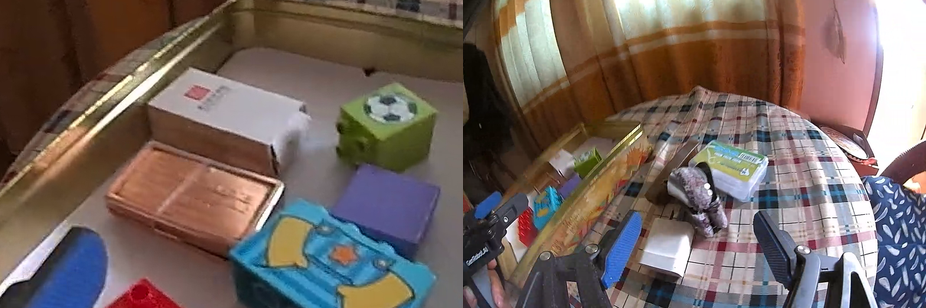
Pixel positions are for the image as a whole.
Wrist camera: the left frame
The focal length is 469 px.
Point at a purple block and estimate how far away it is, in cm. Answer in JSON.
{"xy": [388, 210], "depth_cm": 18.8}
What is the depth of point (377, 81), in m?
0.301
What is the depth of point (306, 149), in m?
0.249
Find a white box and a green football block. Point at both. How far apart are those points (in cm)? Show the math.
White box: at (228, 122), depth ≈ 22.7 cm
Green football block: at (388, 125), depth ≈ 21.7 cm
Offset in the image plane ≈ 7.7 cm
Depth offset = 22.7 − 21.7 = 1.0 cm
Total distance = √(offset in the image plane² + depth offset²) = √(7.7² + 1.0²) = 7.8 cm
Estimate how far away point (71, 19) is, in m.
0.758
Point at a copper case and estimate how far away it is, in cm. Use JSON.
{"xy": [194, 199], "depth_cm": 19.6}
